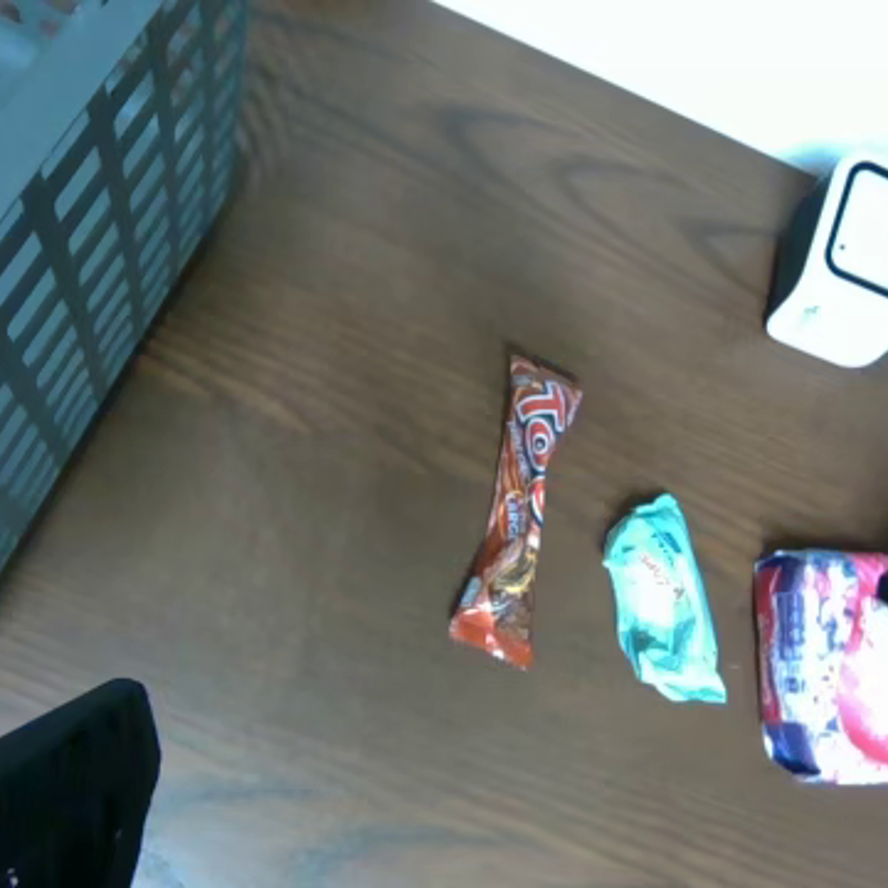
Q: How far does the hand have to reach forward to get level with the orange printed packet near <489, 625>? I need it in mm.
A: 291 millimetres or so.
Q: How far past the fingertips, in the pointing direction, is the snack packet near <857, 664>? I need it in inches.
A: About 11.2 inches, forward only.
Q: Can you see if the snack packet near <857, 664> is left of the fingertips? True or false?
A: False.
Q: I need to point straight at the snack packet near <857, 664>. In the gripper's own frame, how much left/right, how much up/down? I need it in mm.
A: In the gripper's frame, pointing the fingers straight at the snack packet near <857, 664> calls for a shift of 187 millimetres to the right and 242 millimetres down.
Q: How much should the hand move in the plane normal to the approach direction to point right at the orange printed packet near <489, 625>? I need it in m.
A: Shift 0.023 metres to the left and 0.218 metres down.
